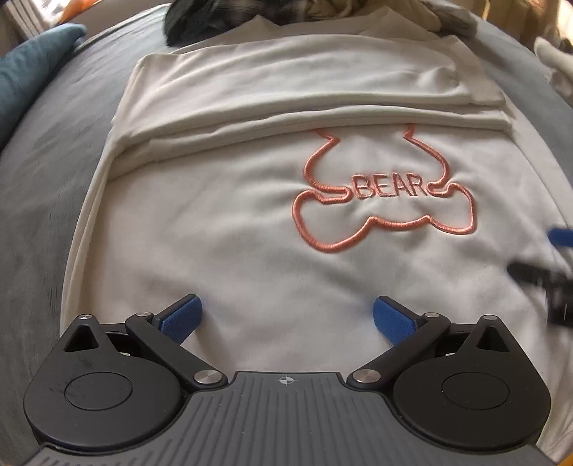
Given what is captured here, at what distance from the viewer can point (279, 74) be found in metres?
0.23

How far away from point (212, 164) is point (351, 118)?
4.45 inches

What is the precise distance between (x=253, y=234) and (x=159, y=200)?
0.08 meters

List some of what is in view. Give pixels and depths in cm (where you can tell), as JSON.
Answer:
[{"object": "teal cushion", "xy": [32, 75]}, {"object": "white sweatshirt", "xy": [251, 229], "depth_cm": 16.5}, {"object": "word BEAR", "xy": [390, 186], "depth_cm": 17.2}]

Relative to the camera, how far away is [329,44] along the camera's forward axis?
0.836 ft

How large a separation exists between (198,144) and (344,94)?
0.13 meters

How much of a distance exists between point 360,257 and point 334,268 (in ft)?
0.06

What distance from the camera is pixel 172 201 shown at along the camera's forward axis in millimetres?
179

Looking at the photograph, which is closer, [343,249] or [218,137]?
[343,249]

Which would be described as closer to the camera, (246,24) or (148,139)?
(148,139)

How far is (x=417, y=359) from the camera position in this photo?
0.225 ft

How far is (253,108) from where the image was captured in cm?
19.8

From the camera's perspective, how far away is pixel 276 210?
0.555 ft

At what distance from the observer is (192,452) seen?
3.7 centimetres

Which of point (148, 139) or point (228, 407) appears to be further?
point (148, 139)

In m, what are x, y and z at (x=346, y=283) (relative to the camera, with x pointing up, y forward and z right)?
(-0.026, 0.147, 0.032)

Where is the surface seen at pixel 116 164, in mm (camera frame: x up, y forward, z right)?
(62, 193, -149)

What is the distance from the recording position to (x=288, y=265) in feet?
0.50
